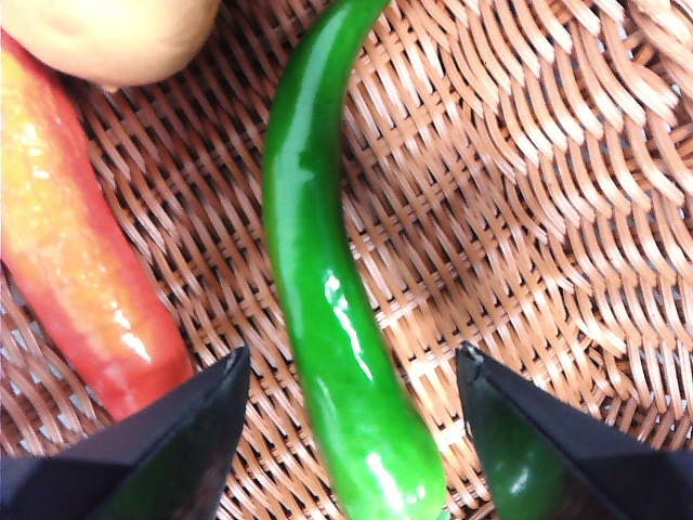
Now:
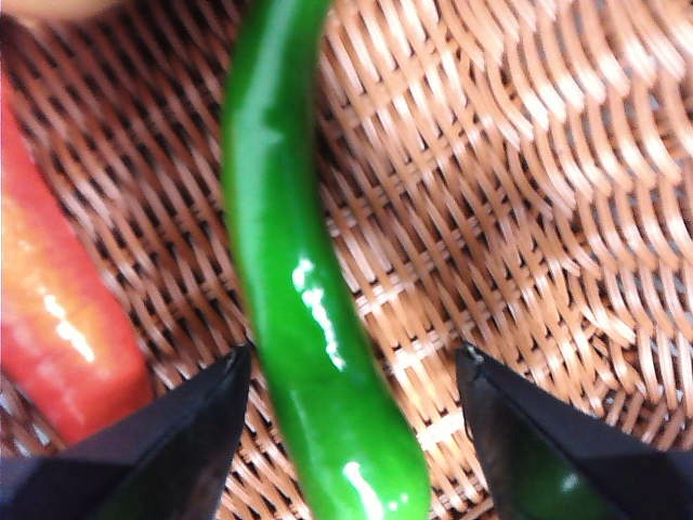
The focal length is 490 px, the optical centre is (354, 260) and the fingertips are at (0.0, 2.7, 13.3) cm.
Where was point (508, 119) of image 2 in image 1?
[504, 157]
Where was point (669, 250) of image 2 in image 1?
[647, 268]
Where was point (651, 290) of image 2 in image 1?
[635, 305]
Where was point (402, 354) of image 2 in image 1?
[417, 364]
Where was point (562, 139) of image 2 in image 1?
[550, 173]
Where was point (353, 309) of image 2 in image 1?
[374, 321]
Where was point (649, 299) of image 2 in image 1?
[634, 312]
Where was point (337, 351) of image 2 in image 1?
[362, 355]
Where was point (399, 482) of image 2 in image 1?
[417, 472]
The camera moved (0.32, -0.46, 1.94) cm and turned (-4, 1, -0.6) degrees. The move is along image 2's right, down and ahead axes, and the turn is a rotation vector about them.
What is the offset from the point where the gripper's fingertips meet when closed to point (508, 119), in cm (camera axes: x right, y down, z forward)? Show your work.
Match in image 1: (504, 157)
Lens distortion: small
Corrected for the turn = (504, 157) rotated by (4, -1, 0.6) degrees = (498, 123)
Parallax in x = 498 - 508 = -10 px
Pixels from centre = 498 - 354 = 144 px
Depth = (focal length · move right - pixels from centre · move ahead) / parallax = (490 · 0.32 - 144 · 1.94) / (-10) = (156.8 - 279.36) / (-10) = -122.56 / (-10) = 12.3 cm
Right of the camera = (x - centre x) · depth / focal length = (508 - 354) · 12.3 / 490 = 3.9 cm
Down from the camera = (y - centre y) · depth / focal length = (119 - 260) · 12.3 / 490 = -3.5 cm
Offset = (right, down, depth) - fingertips = (3.9, -3.5, 12.3) - (0.0, 2.7, 13.3) = (3.9, -6.2, -1.0) cm
Is that point where the fingertips would close? no
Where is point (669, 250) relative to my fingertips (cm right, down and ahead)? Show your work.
Match in image 1: (647, 268)
Lens distortion: small
Corrected for the turn = (647, 268) rotated by (4, -1, 0.6) degrees = (636, 237)
Parallax in x = 636 - 669 = -33 px
Pixels from centre = 636 - 354 = 282 px
Depth = (focal length · move right - pixels from centre · move ahead) / parallax = (490 · 0.32 - 282 · 1.94) / (-33) = (156.8 - 547.08) / (-33) = -390.28 / (-33) = 11.8 cm
Right of the camera = (x - centre x) · depth / focal length = (669 - 354) · 11.8 / 490 = 7.6 cm
Down from the camera = (y - centre y) · depth / focal length = (250 - 260) · 11.8 / 490 = -0.2 cm
Offset = (right, down, depth) - fingertips = (7.6, -0.2, 11.8) - (0.0, 2.7, 13.3) = (7.6, -2.9, -1.5) cm
Is that point where the fingertips would close? no
